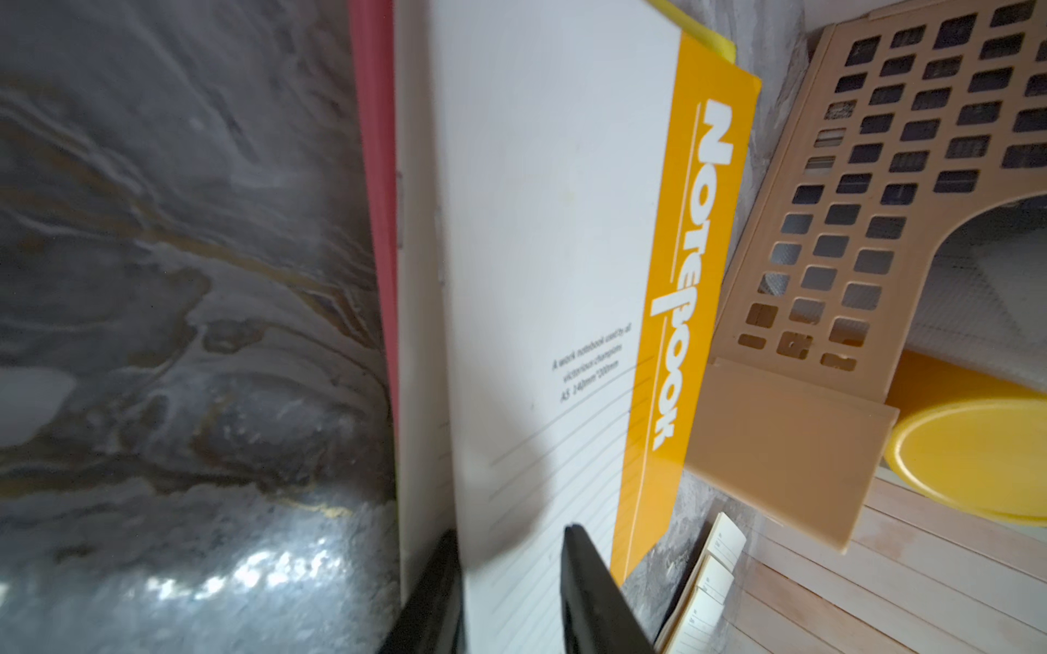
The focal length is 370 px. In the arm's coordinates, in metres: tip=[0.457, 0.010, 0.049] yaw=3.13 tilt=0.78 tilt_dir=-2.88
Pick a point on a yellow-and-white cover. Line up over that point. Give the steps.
Yellow-and-white cover: pixel (594, 105)
Where the gripper would land: (514, 542)
Offset right in the image ≈ 0.021 m
Offset up in the image ≈ 0.098 m
Image right, in the arm's axes = (cos(yaw), sin(yaw)) = (cos(3.13), sin(3.13)) = (-1.000, 0.012)
Image up, in the arm's axes = (-sin(yaw), cos(yaw)) = (-0.012, -1.000)
Move = offset right × image right + offset up × image up = 0.021 × (-1.000, 0.012) + 0.098 × (-0.012, -1.000) = (-0.022, -0.098) m
Target = tip + move = (0.457, 0.010) + (-0.022, -0.098) = (0.435, -0.088) m
Distance to move = √((-0.022)² + (-0.098)²) = 0.100 m
Lined up before moving (within 0.02 m)? 0.100 ≥ 0.02, so no
